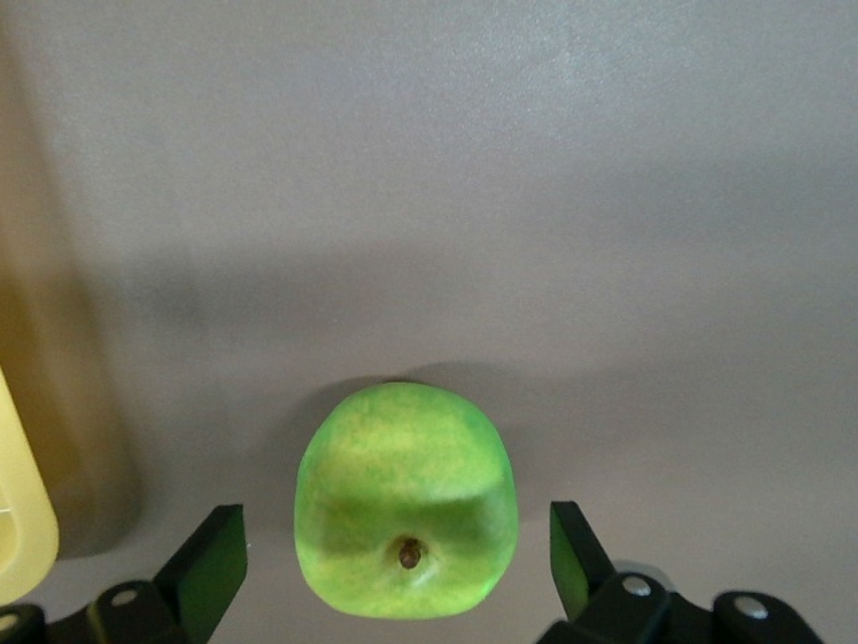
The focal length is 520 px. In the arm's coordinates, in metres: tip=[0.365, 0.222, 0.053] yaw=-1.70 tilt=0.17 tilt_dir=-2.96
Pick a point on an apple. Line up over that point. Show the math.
Apple: pixel (402, 498)
Spot straight below the gripper: (398, 513)
Error right in the image ≈ 0.002 m
Error up in the image ≈ 0.011 m
Image right, in the arm's axes = (cos(yaw), sin(yaw)) = (cos(-1.70), sin(-1.70)) = (-0.129, -0.992)
Image up, in the arm's axes = (-sin(yaw), cos(yaw)) = (0.992, -0.129)
Move = error right · image right + error up · image up = 0.002 · (-0.129, -0.992) + 0.011 · (0.992, -0.129) = (0.011, -0.003) m
Target = tip + move = (0.365, 0.222) + (0.011, -0.003) = (0.376, 0.219) m
Length of the move = √(0.011² + (-0.003)²) = 0.011 m
Lined up to begin with (within 0.02 m)? 0.011 < 0.02, so yes
